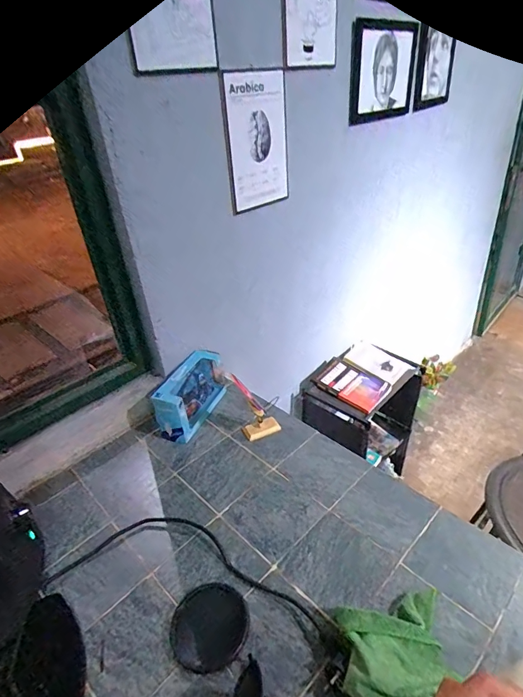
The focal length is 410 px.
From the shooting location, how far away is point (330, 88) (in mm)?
1188

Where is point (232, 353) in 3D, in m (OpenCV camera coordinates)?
(-0.101, 0.019, 1.448)

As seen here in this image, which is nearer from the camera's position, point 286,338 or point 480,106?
point 286,338

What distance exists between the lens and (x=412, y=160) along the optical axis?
5.540 feet

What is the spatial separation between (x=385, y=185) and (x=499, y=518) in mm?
1228

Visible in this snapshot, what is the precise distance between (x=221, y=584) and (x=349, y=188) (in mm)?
1307

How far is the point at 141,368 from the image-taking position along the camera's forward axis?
3.601 ft

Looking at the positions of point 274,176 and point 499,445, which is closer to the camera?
point 274,176

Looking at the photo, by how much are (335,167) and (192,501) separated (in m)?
1.11

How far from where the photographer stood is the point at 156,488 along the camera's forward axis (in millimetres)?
887

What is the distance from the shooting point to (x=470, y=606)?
0.63 metres

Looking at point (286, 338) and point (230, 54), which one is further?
point (286, 338)

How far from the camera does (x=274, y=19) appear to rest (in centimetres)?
95.2

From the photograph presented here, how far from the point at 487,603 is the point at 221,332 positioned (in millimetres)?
968

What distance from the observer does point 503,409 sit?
8.139ft

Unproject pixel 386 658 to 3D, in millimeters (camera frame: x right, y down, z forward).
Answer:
(160, 398, 532)

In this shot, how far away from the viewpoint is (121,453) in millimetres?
990

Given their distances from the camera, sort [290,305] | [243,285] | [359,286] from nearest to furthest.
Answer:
[243,285], [290,305], [359,286]

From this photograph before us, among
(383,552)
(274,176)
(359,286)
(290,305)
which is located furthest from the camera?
(359,286)

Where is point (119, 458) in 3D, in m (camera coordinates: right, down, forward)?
(-0.336, 0.260, 0.974)

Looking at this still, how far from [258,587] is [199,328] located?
0.74 m

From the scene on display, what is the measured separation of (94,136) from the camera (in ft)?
2.53

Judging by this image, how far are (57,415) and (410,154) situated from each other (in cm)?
158.7
